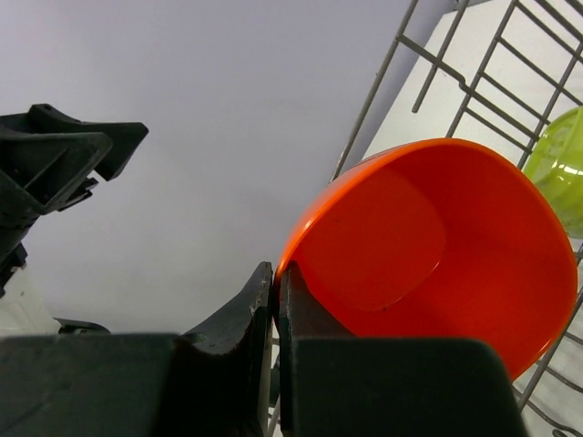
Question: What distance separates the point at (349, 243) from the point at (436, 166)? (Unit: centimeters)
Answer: Around 5.6 cm.

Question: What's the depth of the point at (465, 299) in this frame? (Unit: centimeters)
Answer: It's roughly 18.0 cm from the lens.

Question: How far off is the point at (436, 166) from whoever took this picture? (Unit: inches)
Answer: Looks like 6.1 in.

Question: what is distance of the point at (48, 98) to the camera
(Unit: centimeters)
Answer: 65.0 cm from the camera.

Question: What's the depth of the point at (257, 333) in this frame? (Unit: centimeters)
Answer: 7.8 cm.

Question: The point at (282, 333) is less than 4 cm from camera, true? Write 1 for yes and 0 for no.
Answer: 0

